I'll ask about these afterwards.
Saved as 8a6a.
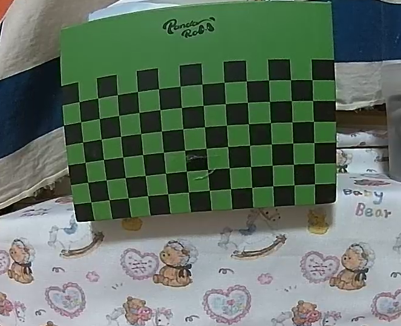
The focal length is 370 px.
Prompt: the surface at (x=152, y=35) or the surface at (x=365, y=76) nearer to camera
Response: It looks like the surface at (x=152, y=35) is nearer.

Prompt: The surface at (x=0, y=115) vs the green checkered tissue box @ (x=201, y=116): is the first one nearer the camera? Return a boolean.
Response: False

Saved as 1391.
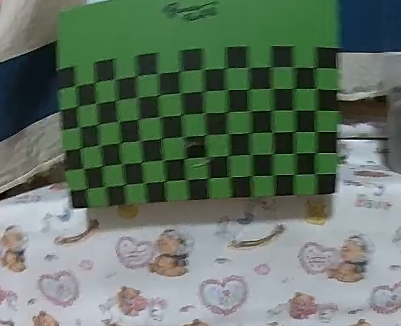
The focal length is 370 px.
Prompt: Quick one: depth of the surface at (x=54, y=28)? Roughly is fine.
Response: The surface at (x=54, y=28) sits about 29 centimeters away.

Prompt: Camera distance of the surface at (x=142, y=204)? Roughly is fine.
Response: Depth: 26 centimeters.

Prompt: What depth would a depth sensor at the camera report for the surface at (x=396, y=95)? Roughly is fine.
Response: The depth is 28 centimeters.

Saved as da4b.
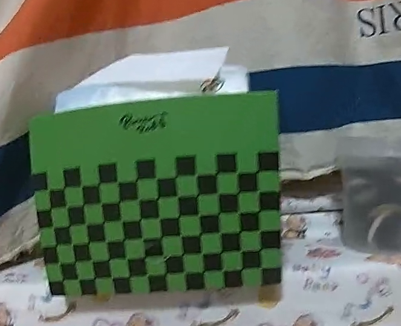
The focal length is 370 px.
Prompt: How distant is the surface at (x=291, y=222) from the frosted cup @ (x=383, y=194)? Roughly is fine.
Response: About 11 centimeters apart.

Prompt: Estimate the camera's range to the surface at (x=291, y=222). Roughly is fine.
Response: 38 centimeters or so.

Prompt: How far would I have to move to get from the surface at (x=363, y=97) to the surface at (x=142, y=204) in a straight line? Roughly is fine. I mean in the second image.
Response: The distance is about 22 centimeters.

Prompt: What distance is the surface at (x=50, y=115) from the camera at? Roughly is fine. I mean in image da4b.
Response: Around 25 centimeters.

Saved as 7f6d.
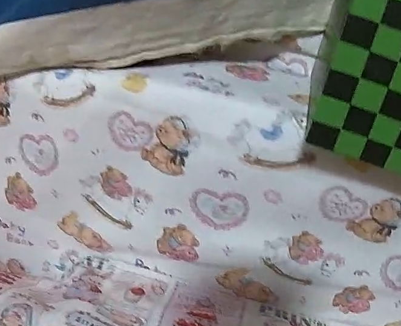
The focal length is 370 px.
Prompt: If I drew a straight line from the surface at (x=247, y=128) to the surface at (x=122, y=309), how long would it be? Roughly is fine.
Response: My estimate is 15 centimeters.

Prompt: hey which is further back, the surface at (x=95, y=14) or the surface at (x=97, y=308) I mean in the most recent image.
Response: The surface at (x=97, y=308), by depth.

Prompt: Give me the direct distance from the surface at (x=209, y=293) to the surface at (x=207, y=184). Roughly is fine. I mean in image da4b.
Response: It comes to 9 centimeters.

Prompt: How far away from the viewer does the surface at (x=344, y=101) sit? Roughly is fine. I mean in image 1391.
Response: Close to 35 centimeters.

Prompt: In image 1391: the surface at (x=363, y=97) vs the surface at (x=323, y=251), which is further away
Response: Probably the surface at (x=363, y=97).

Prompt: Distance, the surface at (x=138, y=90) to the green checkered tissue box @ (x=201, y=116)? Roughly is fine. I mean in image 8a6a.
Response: roughly 4 centimeters

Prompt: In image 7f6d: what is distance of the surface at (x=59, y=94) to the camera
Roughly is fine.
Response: It's about 22 centimeters away.

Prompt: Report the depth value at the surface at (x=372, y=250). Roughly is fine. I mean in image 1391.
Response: Close to 25 centimeters.

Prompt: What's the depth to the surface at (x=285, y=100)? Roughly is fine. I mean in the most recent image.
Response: About 21 centimeters from the camera.

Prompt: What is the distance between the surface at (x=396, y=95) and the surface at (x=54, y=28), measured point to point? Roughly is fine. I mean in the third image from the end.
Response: Looks like 29 centimeters.

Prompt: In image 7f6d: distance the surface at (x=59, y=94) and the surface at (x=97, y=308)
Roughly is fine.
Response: It comes to 14 centimeters.

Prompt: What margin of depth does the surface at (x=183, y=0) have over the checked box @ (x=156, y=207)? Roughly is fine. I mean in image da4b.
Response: Just about 14 centimeters.

